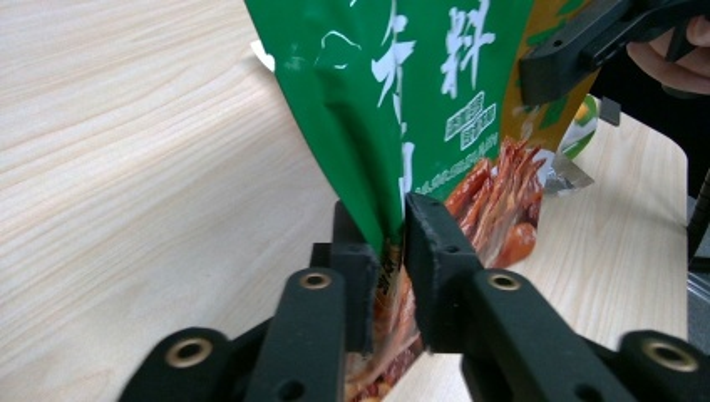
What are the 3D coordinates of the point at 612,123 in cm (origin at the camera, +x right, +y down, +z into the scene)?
(25.6, -7.8, 36.0)

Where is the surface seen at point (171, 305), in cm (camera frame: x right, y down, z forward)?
(-8.4, 4.8, 16.5)

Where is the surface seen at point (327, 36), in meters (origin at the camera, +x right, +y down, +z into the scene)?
(-0.005, -0.028, 0.062)

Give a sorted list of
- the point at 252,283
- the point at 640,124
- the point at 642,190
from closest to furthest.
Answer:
the point at 252,283 → the point at 642,190 → the point at 640,124

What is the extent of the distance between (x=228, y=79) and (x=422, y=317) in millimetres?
241

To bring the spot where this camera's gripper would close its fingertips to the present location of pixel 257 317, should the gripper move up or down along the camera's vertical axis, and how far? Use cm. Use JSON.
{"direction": "down", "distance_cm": 4.7}

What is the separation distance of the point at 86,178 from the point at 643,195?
40.0 cm

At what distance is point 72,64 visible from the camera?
23.9 cm

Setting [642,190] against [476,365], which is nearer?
[476,365]

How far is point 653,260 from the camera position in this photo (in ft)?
0.843

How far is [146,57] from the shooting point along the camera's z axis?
259mm

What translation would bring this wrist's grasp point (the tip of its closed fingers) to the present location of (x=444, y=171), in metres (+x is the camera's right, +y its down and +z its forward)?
(0.021, -0.018, 0.013)

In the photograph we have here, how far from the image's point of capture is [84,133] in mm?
209

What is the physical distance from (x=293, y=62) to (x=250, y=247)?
145 mm

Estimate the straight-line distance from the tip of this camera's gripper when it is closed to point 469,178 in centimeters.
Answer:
5.3

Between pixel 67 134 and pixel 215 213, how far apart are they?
99mm

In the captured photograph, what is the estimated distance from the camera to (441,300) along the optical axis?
0.255 feet

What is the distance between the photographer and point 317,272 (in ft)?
0.243

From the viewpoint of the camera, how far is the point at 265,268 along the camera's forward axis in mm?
186

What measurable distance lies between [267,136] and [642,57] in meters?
0.216

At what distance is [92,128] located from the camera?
213 millimetres

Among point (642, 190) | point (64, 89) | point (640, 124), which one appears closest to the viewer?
point (64, 89)

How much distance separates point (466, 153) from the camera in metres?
0.133

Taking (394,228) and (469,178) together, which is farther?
(469,178)

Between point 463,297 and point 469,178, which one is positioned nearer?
point 463,297

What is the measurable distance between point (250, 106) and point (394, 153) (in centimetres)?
19.8

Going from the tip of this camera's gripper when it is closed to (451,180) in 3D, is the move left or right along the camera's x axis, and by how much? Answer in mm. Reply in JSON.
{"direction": "right", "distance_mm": 26}
